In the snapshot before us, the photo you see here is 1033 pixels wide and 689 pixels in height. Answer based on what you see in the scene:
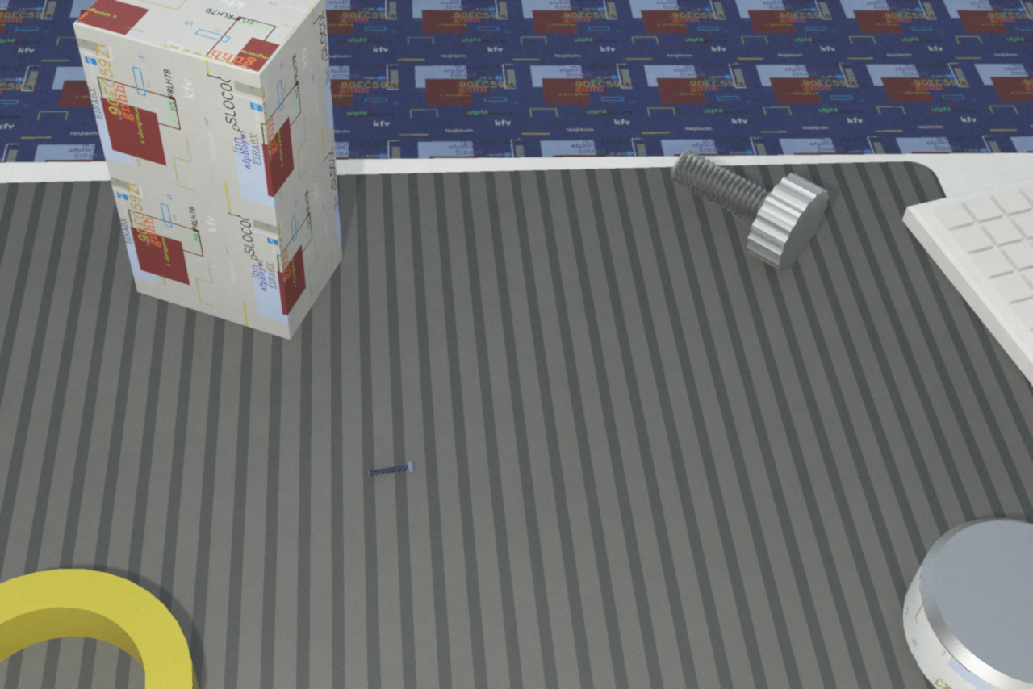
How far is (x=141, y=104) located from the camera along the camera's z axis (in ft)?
1.86

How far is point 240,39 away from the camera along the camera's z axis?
54.2 cm

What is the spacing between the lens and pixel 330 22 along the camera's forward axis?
2074mm

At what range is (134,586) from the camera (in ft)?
1.74

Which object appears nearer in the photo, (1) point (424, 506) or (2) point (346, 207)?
(1) point (424, 506)

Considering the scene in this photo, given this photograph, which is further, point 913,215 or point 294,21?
point 913,215

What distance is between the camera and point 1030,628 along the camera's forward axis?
0.53m

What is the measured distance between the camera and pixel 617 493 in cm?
60.2

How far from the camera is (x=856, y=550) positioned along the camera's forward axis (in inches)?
23.18

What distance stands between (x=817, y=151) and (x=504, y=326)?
1.37 m

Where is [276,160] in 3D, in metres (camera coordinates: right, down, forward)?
(-0.105, -0.080, 0.570)

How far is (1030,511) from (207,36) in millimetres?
425

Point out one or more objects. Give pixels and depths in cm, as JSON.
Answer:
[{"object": "box", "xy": [219, 150], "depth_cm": 56.9}]

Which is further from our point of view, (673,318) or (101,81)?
(673,318)

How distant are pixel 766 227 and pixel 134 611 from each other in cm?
36.1

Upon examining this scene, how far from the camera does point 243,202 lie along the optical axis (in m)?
0.59

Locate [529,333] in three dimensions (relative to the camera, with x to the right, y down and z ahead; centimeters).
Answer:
(0.7, -0.6, 66.4)

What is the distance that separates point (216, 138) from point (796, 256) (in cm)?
31.6
